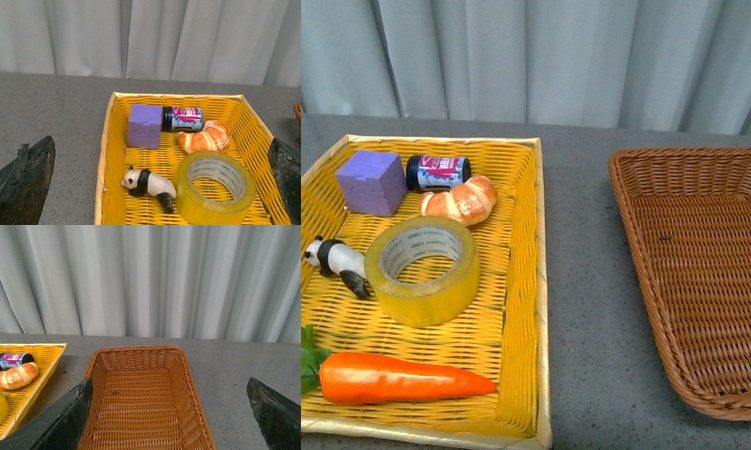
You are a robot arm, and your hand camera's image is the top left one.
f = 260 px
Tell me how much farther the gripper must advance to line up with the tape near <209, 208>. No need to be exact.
About 13 cm.
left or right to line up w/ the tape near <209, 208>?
Right.
